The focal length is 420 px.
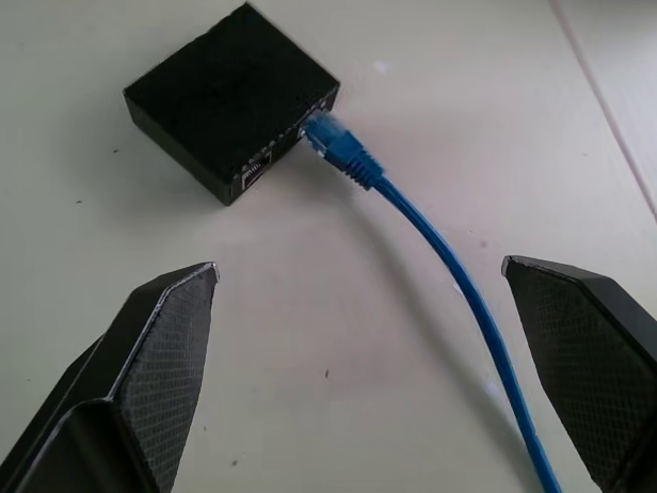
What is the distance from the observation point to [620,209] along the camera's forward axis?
17.5 cm

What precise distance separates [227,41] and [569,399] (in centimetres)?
14.4

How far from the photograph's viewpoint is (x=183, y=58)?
0.139 m

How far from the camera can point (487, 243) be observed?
154 millimetres

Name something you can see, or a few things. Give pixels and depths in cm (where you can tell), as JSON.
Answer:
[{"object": "small matte-black plastic box", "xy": [229, 99], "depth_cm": 13.9}, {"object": "thin bright-blue Ethernet cable", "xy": [445, 251]}]

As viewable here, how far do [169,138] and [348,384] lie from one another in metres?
0.096

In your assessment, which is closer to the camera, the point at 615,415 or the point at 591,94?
the point at 615,415

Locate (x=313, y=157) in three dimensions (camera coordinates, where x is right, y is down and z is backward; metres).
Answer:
(-0.006, -0.032, -0.151)

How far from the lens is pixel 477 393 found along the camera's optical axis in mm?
140

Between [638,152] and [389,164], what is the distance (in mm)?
119

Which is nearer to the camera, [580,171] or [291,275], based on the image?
[291,275]

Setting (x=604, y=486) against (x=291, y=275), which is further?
(x=291, y=275)

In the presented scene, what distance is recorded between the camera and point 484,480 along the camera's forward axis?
0.433ft

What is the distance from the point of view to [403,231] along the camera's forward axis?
149mm

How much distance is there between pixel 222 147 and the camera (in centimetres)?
13.4

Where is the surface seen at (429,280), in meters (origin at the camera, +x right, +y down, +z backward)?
(0.035, 0.012, -0.146)

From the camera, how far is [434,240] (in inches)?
5.79

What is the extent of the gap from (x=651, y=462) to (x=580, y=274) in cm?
3.1
